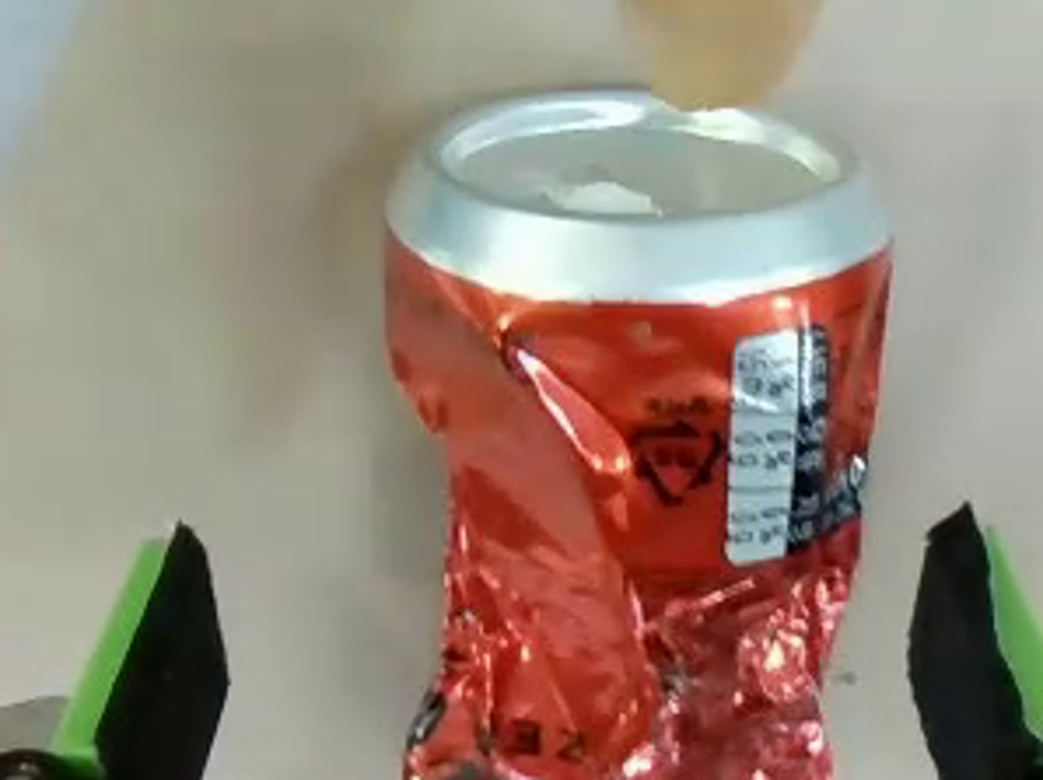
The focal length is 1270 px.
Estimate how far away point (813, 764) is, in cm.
14.4
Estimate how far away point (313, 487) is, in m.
0.17
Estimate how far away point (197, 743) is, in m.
0.12
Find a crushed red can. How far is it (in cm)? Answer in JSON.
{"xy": [642, 529], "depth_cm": 11.6}
